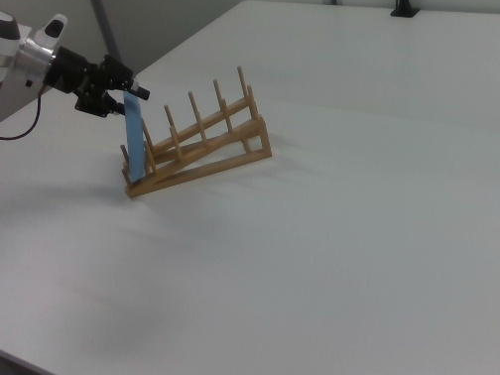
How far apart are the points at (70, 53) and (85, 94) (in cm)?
8.1
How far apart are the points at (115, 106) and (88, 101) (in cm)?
5.1
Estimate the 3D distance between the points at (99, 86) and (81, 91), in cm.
4.3
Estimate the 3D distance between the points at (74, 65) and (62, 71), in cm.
2.3
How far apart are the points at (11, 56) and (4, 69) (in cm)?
2.5
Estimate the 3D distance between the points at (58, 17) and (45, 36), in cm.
4.0
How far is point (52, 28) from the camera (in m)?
1.049
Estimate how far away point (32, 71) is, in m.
1.041
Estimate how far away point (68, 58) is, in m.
1.070
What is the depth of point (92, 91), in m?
1.120
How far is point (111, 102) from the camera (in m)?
1.160
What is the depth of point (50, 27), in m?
1.047
